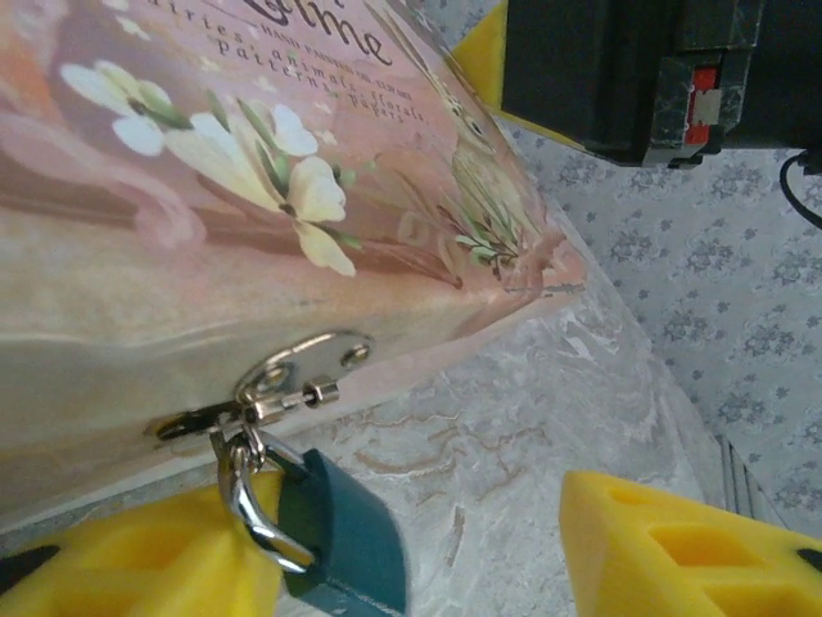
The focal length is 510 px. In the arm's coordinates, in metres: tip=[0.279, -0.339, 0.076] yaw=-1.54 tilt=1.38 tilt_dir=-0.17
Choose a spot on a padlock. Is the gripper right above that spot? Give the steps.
Padlock: pixel (344, 540)
Spot straight below the gripper: (251, 583)
Error right in the picture ≈ -0.017 m (as if seen from straight overhead; perspective puts the point's pixel right of the landing spot)
Error up in the picture ≈ -0.013 m (as if seen from straight overhead; perspective puts the point's pixel above the landing spot)
Picture right, in the arm's axes = (cos(yaw), sin(yaw)) = (cos(-1.54), sin(-1.54)) = (0.031, -1.000)
Picture up, in the arm's axes = (-sin(yaw), cos(yaw)) = (1.000, 0.031)
Move = error right · picture right + error up · picture up = -0.017 · (0.031, -1.000) + (-0.013) · (1.000, 0.031) = (-0.014, 0.017) m
Target = tip + move = (0.279, -0.339) + (-0.014, 0.017) = (0.265, -0.322) m
Length of the move = √((-0.014)² + 0.017²) = 0.022 m
Lined up (within 0.02 m)? 0.022 ≥ 0.02, so no
